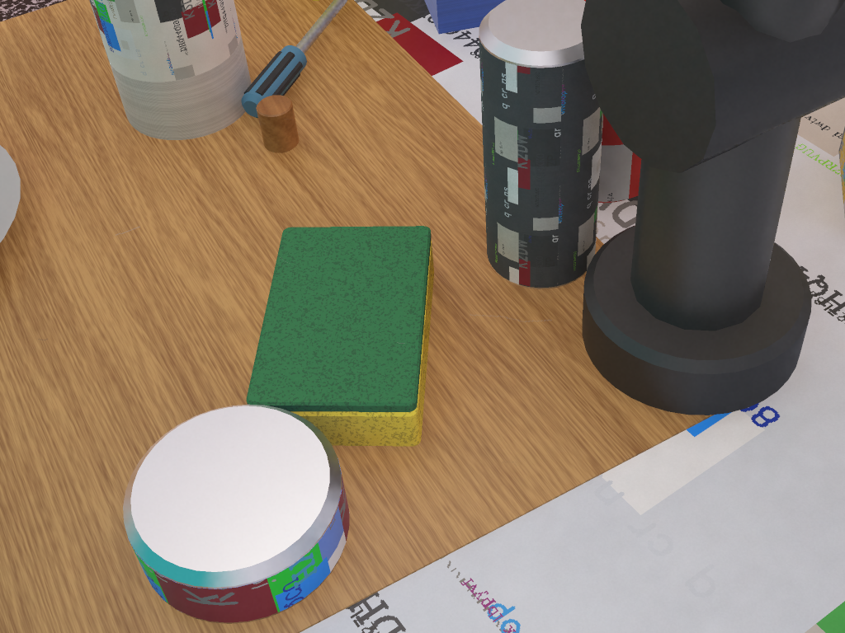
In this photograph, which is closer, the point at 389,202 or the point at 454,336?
the point at 454,336

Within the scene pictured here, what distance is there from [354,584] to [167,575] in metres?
0.073

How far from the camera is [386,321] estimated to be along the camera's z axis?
0.493 meters

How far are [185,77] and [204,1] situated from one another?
4.4 cm

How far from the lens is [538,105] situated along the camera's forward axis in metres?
0.460

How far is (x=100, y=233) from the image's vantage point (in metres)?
0.593

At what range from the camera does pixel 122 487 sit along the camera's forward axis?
0.479 metres

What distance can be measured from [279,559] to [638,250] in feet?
0.634

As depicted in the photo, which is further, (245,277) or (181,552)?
(245,277)

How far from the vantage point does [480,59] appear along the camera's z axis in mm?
470

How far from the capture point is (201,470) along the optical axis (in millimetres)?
439

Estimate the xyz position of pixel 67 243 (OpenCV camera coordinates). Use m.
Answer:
(-0.186, -0.038, 0.590)

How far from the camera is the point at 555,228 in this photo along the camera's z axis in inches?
20.06

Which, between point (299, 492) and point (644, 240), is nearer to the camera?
point (299, 492)

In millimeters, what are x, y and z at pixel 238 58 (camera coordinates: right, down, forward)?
(-104, -147, 639)

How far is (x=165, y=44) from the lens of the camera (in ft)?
1.967

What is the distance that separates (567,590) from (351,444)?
0.112 m
